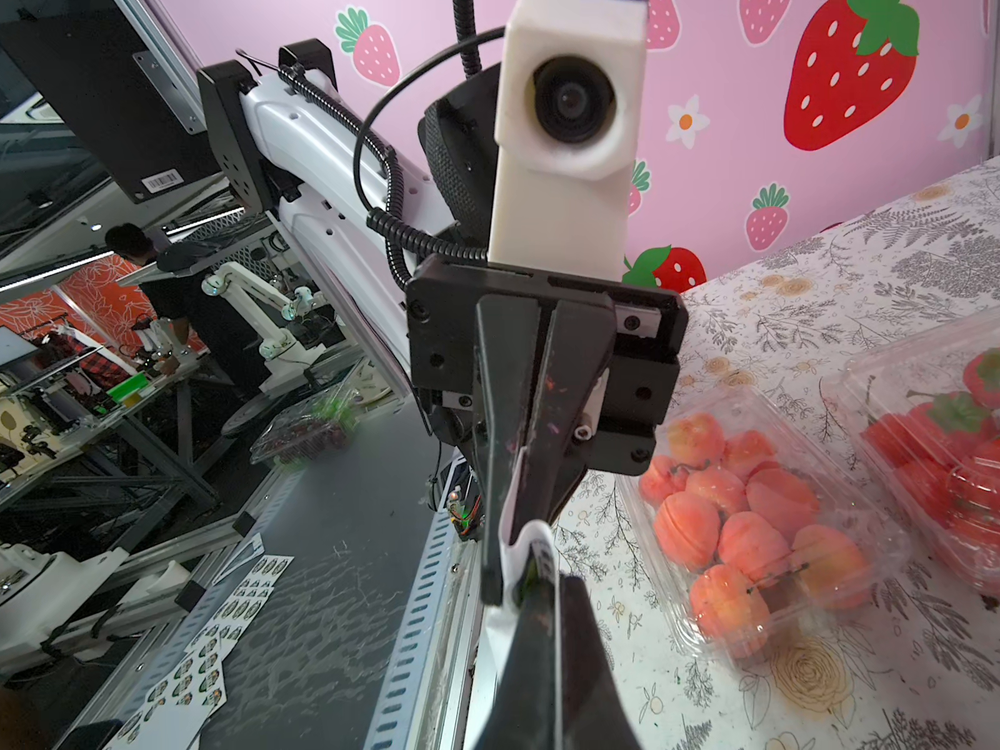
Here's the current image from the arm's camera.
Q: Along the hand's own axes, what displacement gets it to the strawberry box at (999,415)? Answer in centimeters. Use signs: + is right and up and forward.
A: 26.4, -4.7, 15.1
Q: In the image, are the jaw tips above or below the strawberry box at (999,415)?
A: Below.
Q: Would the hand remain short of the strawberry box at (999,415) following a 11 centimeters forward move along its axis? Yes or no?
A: Yes.
